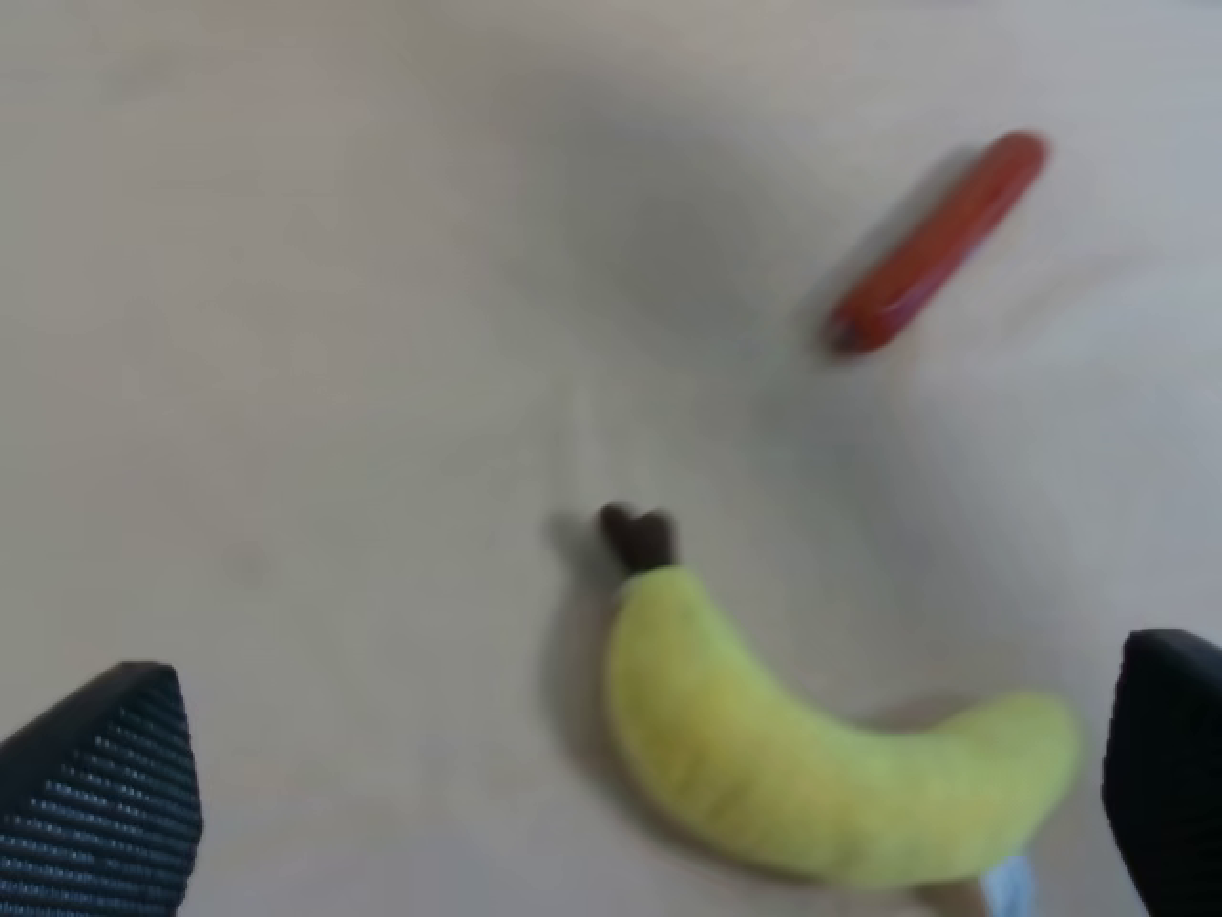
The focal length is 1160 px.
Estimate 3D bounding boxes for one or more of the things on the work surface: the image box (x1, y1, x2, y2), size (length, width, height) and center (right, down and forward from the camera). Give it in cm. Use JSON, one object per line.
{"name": "yellow plush banana", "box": [603, 567, 1081, 888], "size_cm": [16.3, 7.8, 4.8], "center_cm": [7.4, 9.5, 37.4]}

